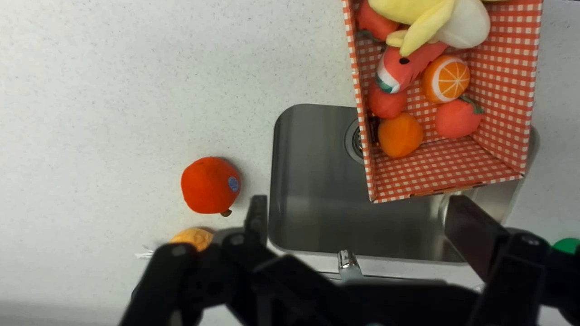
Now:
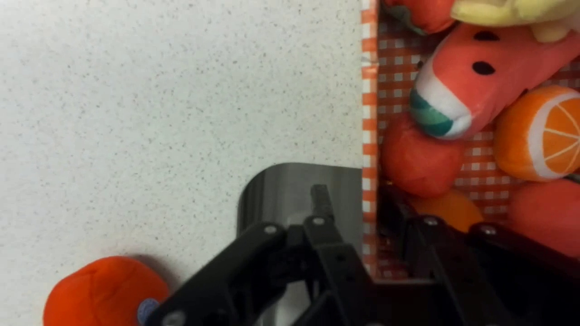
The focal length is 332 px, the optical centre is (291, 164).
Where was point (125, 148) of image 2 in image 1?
[211, 97]
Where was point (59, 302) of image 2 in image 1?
[191, 177]
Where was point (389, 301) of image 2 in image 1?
on the gripper
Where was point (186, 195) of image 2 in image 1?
[245, 123]
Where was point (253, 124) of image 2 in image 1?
[283, 83]
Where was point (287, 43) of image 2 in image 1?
[302, 39]
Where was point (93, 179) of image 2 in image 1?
[192, 115]
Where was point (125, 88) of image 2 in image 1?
[212, 64]
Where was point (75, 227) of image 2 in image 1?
[181, 143]
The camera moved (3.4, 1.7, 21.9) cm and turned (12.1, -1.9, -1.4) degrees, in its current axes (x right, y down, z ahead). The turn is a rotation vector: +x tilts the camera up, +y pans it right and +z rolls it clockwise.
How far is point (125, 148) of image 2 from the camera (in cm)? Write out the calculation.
In image 1: (211, 97)
Lens distortion: small
With the camera's turn undone = (211, 97) rotated by (-12.1, 1.9, 1.4) degrees = (225, 166)
Parallax in x = 225 - 125 = 100 px
Pixels from centre = 225 - 291 = -66 px
Depth = (focal length * move right - pixels from centre * move ahead) / parallax = (332 * 3.4 - (-66) * 21.9) / 100 = (1128.8 - (-1445.4)) / 100 = 2574.2 / 100 = 25.7 cm
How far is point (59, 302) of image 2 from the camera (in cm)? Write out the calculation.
In image 1: (191, 177)
Lens distortion: small
With the camera's turn undone = (191, 177) rotated by (-12.1, 1.9, 1.4) degrees = (199, 246)
Parallax in x = 199 - 59 = 140 px
Pixels from centre = 199 - 291 = -92 px
Depth = (focal length * move right - pixels from centre * move ahead) / parallax = (332 * 3.4 - (-92) * 21.9) / 140 = (1128.8 - (-2014.8)) / 140 = 3143.6 / 140 = 22.5 cm
